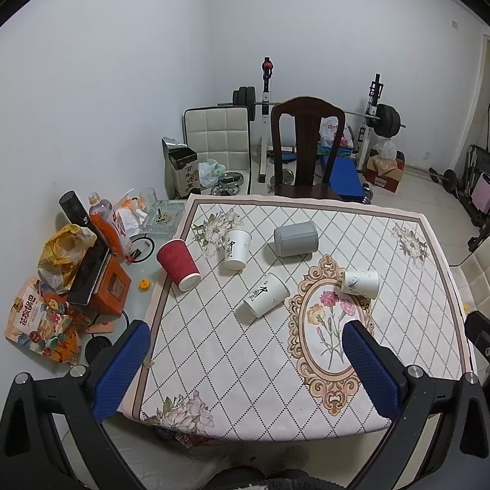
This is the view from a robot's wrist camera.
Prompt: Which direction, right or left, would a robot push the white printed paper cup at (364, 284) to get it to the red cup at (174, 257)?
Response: left

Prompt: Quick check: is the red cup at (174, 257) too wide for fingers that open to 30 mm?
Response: yes

